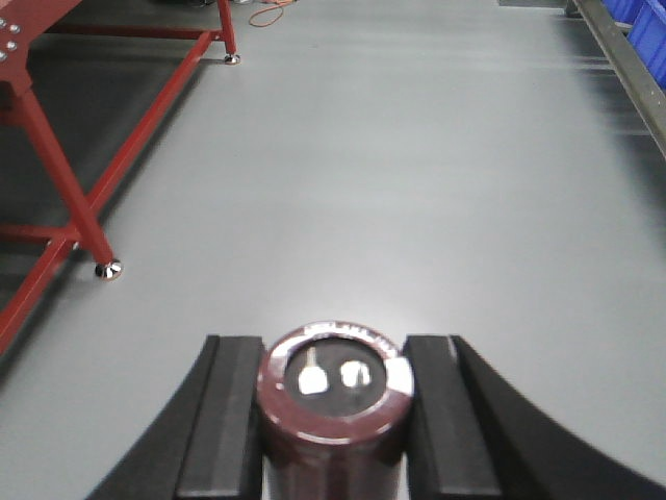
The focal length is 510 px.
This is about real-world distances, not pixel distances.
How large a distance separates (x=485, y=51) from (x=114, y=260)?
2.012m

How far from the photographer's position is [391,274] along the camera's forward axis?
1531 millimetres

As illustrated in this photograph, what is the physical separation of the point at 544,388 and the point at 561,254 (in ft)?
1.585

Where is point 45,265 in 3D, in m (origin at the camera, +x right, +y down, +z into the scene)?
(-0.764, 0.085, 1.386)

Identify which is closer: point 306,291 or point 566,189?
point 306,291

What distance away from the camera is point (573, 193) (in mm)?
1800

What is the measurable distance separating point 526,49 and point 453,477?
9.290 feet

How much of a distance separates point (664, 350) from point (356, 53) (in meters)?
1.864

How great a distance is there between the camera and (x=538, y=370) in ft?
4.298

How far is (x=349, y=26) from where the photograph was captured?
2.799 meters

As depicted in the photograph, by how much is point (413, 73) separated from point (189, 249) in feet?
4.644

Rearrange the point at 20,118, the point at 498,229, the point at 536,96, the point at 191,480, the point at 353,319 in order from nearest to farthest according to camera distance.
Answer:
1. the point at 191,480
2. the point at 20,118
3. the point at 353,319
4. the point at 498,229
5. the point at 536,96

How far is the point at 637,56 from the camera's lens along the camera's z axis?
168.3 cm

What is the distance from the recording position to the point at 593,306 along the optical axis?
1.454 metres

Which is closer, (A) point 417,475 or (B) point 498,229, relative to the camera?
(A) point 417,475

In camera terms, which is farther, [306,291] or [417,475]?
[306,291]

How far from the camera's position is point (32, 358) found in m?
1.321

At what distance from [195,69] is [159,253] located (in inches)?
47.84

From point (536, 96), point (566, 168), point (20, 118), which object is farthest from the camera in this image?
point (536, 96)

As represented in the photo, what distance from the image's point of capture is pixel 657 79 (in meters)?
1.611

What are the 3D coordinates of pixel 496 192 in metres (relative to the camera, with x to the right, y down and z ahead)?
(0.577, -0.144, 1.806)

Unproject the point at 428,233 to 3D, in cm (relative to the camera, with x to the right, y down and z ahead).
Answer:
(31.0, 0.2, 165.8)

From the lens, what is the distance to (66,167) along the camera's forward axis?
1.224 m
